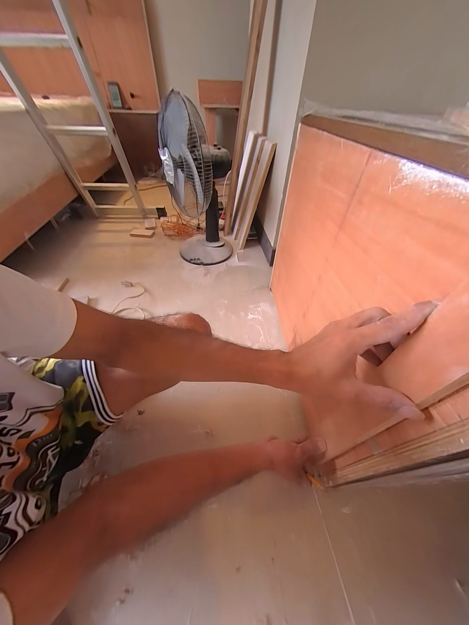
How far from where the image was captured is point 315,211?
1.602ft

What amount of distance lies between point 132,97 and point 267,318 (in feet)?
7.59

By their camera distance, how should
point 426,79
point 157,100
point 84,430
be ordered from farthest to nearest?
point 157,100, point 426,79, point 84,430

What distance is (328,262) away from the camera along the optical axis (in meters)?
0.43

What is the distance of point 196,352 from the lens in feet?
0.91

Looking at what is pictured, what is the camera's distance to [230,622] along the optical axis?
1.147 feet

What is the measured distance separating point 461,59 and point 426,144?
0.97m

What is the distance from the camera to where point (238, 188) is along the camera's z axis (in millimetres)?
1254

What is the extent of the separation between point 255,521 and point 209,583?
4.72 inches

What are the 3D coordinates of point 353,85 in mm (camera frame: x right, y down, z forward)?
(435, -828, 758)

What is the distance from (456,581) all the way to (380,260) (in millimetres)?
609

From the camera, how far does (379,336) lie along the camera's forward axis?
0.21 m

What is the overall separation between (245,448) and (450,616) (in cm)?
44.0

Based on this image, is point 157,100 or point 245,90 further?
point 157,100

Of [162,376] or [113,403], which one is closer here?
[162,376]

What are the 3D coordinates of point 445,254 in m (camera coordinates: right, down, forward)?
(0.202, -0.056, 0.199)

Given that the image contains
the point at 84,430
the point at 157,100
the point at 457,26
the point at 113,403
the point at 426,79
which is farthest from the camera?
the point at 157,100

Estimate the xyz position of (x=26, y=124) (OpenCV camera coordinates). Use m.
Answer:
(-0.886, -0.799, 0.884)

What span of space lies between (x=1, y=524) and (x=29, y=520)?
0.079ft

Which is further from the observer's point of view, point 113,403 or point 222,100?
point 222,100

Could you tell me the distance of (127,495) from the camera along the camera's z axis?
290mm

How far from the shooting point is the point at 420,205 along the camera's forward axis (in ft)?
0.73

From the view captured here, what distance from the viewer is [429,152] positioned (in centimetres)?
21.2
